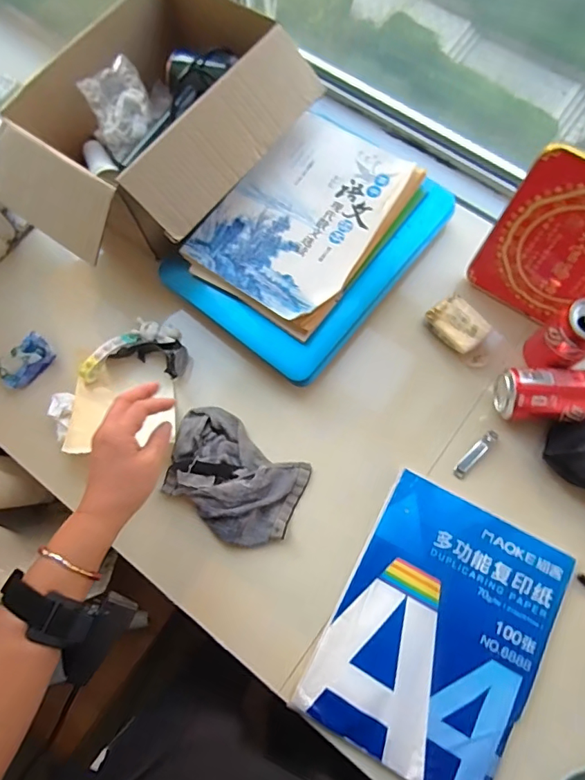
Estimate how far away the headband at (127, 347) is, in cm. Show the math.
Opposite edges: (82, 362), (188, 358)
Physical span ≈ 14.6 cm
Apparent span = sqrt((188 - 82)^2 + (362 - 358)^2) = 106 px
Focal length ≈ 470 px
Depth = focal length * physical span / apparent span = 470 * 14.6 / 106 = 64.7 cm
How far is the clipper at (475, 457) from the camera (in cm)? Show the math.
Opposite edges: (495, 432), (455, 476)
Physical span ≈ 7.7 cm
Apparent span = sqrt((495 - 455)^2 + (476 - 432)^2) = 59 px
Depth = focal length * physical span / apparent span = 470 * 7.7 / 59 = 61.3 cm
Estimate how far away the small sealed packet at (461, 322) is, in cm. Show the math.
Opposite edges: (435, 305), (479, 345)
Physical span ≈ 8.3 cm
Apparent span = sqrt((479 - 435)^2 + (345 - 305)^2) = 59 px
Depth = focal length * physical span / apparent span = 470 * 8.3 / 59 = 66.1 cm
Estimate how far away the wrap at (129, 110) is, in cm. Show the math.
Opposite edges: (162, 82), (106, 150)
Physical span ≈ 11.9 cm
Apparent span = sqrt((162 - 106)^2 + (150 - 82)^2) = 88 px
Depth = focal length * physical span / apparent span = 470 * 11.9 / 88 = 63.6 cm
